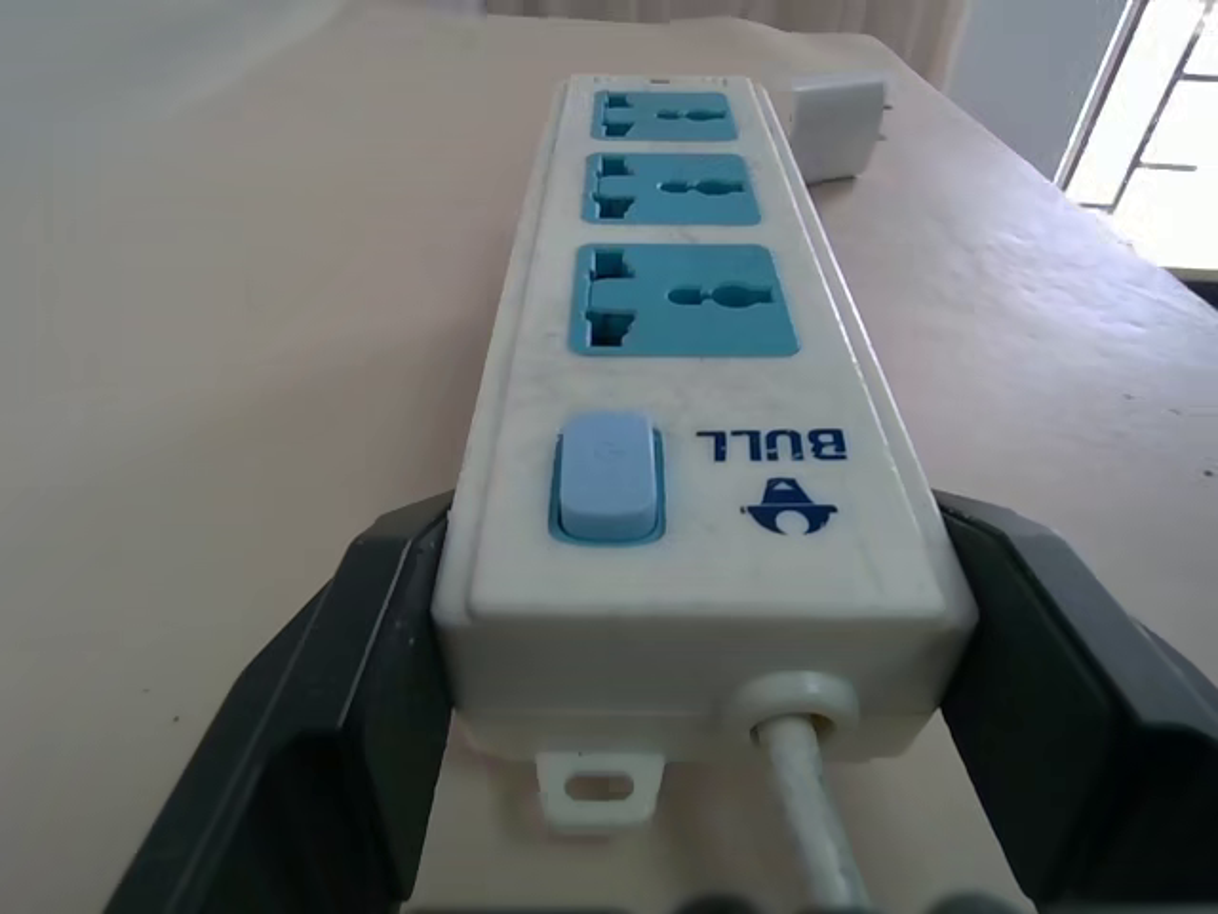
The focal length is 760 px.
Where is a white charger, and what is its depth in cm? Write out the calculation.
Pixel: (838, 126)
Edge pixels: (838, 79), (838, 179)
Apparent size = 179 − 79 = 100 px
True size ≈ 3.7 cm
Distance from the camera = focal length × true size / apparent size = 760 × 3.7 / 100 = 28.1 cm
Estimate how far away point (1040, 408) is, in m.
0.180
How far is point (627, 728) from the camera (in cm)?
8.6
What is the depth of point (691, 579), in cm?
7.7
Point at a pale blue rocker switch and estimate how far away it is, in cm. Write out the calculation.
Pixel: (609, 480)
Edge pixels: (556, 477), (661, 477)
Apparent size = 661 − 556 = 105 px
True size ≈ 1.2 cm
Distance from the camera = focal length × true size / apparent size = 760 × 1.2 / 105 = 8.7 cm
